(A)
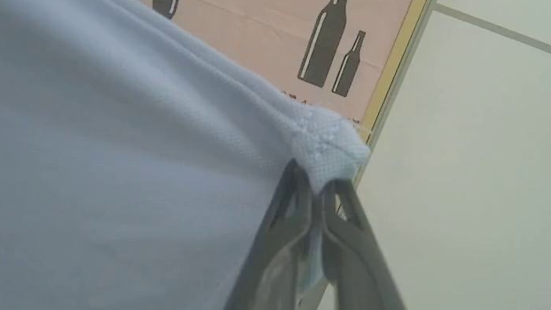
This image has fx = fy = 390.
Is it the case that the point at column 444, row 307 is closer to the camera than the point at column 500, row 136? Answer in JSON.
{"answer": false}
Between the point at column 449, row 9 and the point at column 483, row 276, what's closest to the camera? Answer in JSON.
{"answer": "point at column 449, row 9"}
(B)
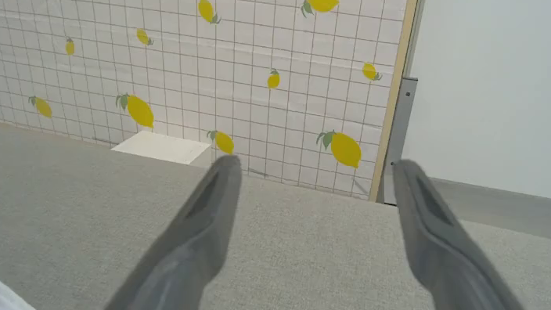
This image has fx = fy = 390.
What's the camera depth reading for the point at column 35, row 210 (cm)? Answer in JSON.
{"answer_cm": 42}
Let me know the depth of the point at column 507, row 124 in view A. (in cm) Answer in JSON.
{"answer_cm": 72}
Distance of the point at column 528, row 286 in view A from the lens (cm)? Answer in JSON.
{"answer_cm": 80}
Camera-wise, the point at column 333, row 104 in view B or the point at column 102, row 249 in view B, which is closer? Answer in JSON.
{"answer": "point at column 102, row 249 in view B"}
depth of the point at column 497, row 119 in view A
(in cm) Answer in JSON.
{"answer_cm": 72}
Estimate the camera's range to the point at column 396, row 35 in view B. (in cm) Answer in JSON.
{"answer_cm": 82}
